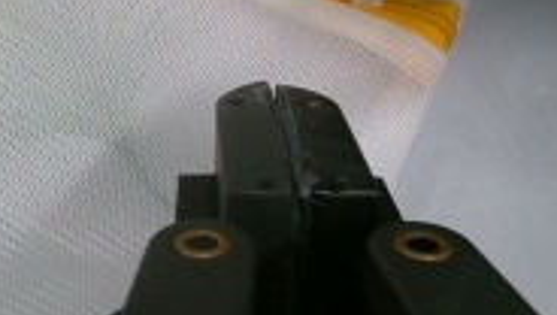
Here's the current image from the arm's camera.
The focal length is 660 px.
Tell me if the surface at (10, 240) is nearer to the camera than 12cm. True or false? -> True
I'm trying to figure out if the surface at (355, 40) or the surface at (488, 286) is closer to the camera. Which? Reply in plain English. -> The surface at (488, 286), it seems.
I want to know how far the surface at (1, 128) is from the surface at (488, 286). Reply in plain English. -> Around 7.5cm, point to point.
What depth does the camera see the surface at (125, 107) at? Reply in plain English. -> 10.7cm.
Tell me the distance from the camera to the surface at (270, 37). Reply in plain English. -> The depth is 12.5cm.
